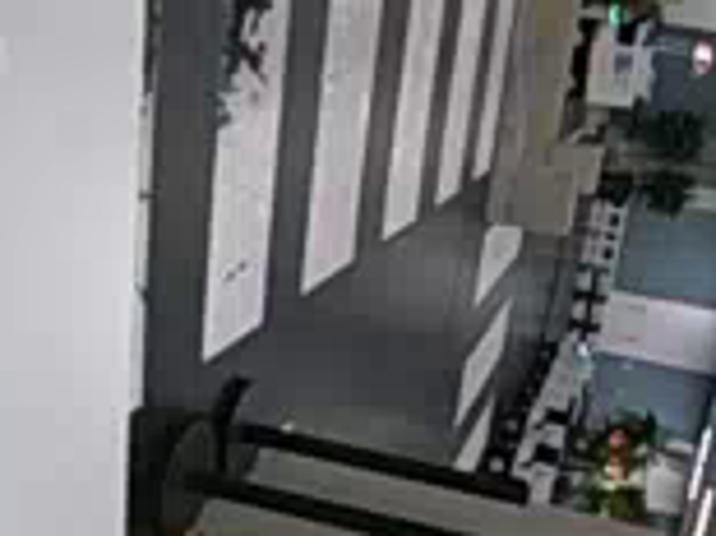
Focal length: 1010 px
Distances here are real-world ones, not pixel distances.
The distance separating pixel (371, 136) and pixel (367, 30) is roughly 0.4m.
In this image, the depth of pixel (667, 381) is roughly 14.9m.
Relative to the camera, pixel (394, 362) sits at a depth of 5.0m.
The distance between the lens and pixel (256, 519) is 2.8m.
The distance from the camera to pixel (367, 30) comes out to 3.5m.
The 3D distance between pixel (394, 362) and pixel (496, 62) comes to 2.0m.
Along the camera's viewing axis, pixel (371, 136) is 3.8m out.
